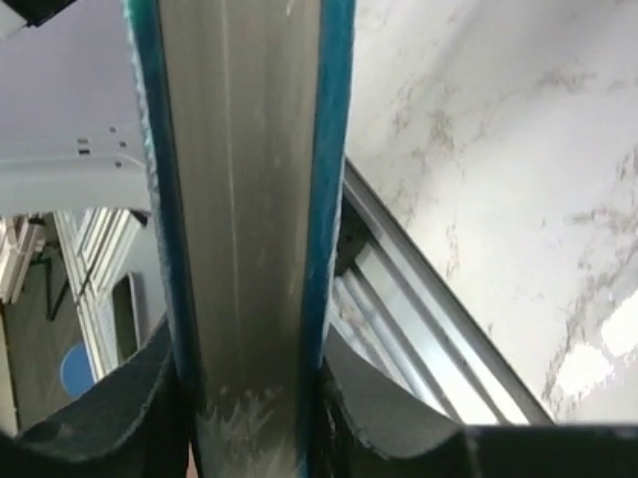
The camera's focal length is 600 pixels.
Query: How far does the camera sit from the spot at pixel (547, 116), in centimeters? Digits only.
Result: 39.4
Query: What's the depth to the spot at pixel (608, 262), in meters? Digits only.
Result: 0.359
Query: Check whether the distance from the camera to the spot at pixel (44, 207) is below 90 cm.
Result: Yes
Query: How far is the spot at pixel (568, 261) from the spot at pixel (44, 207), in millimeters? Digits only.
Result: 360
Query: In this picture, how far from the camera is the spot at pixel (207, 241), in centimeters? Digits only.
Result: 8.1
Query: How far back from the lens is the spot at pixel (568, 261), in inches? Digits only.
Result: 14.8
